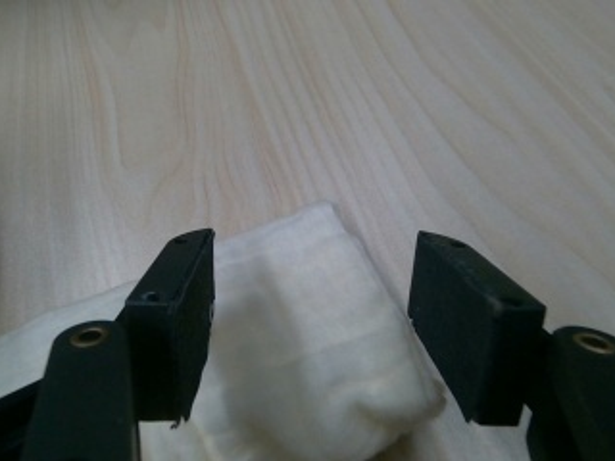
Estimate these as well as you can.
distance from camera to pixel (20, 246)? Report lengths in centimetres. Its depth is about 15 centimetres.
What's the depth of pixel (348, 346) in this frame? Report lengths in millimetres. Around 125 millimetres.
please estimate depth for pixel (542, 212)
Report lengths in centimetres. The depth is 15 centimetres.
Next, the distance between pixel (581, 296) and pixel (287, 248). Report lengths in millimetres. It's about 92 millimetres.
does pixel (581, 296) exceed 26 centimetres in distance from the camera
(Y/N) N
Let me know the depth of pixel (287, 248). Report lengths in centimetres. That's 14 centimetres.
